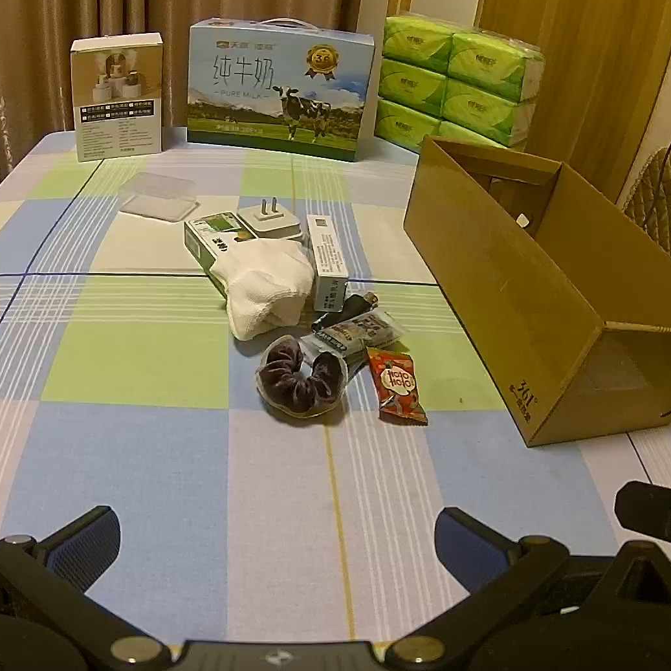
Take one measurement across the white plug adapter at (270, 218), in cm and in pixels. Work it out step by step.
Actual size ≈ 6.4 cm
Opposite edges: (238, 216), (300, 220)
Size in the image = √((300 − 238)² + (220 − 216)²) = 62 px
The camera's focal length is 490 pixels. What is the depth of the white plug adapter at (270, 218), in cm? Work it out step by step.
Distance = focal length × actual size ÷ size in the image = 490 × 6.4 ÷ 62 = 50.6 cm
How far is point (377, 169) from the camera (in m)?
0.675
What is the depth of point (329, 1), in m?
1.116
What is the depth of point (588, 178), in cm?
82.9
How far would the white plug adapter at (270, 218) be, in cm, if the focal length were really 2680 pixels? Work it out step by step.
Distance = focal length × actual size ÷ size in the image = 2680 × 6.4 ÷ 62 = 276.6 cm
